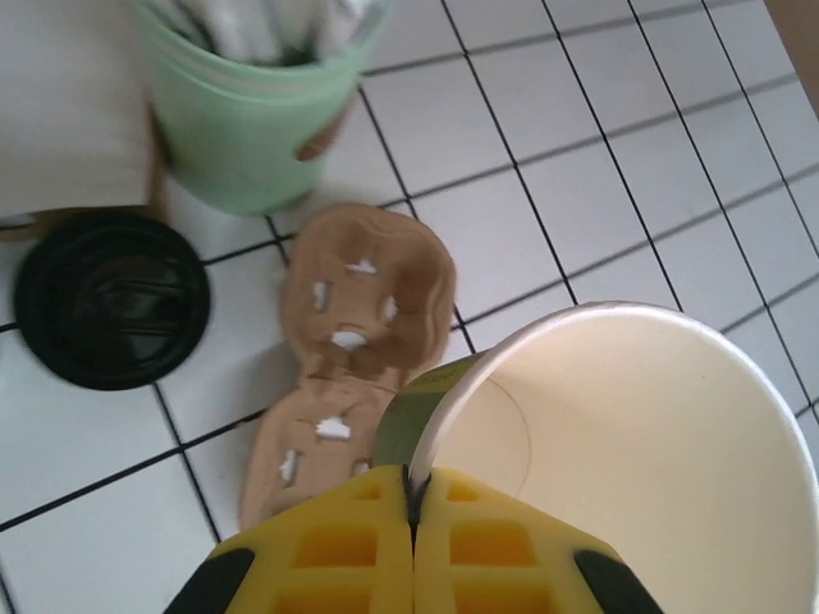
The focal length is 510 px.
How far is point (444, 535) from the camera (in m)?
0.068
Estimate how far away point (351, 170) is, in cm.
36.0
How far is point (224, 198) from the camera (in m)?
0.306
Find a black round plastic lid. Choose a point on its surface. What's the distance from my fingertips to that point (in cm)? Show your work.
Where the fingertips would meet: pixel (414, 494), depth ≈ 9.4 cm
Black round plastic lid: pixel (113, 297), depth ≈ 27.8 cm
Forward = object depth − fingertip depth = 27.8 − 9.4 = 18.4 cm
Right of the fingertips ≈ -16.4 cm
Down from the fingertips ≈ -4.1 cm
Distance = √(forward² + right² + down²) = √(18.4² + (-16.4)² + (-4.1)²) = 25.0 cm
